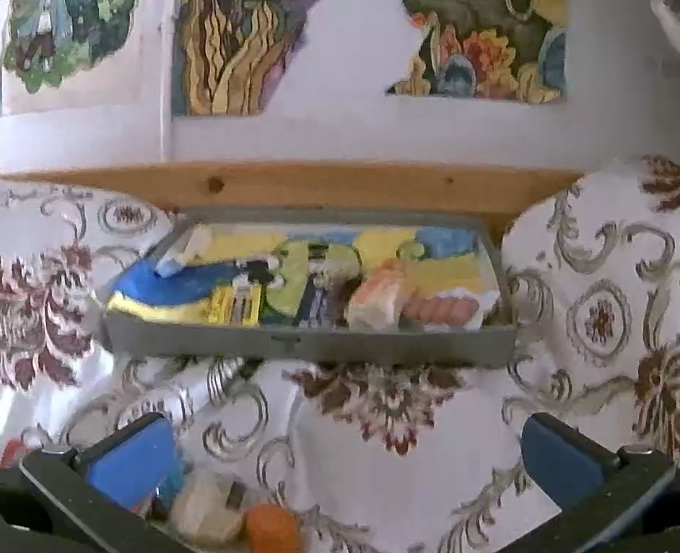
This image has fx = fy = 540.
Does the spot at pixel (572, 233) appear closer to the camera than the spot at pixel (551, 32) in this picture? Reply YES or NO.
YES
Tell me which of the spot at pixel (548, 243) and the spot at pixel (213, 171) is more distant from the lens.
spot at pixel (213, 171)
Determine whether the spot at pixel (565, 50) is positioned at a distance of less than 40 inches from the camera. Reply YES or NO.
YES
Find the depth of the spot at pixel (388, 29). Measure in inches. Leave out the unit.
25.4
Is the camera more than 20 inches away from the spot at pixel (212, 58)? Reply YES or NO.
YES
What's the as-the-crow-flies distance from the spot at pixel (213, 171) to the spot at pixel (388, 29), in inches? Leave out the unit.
11.4
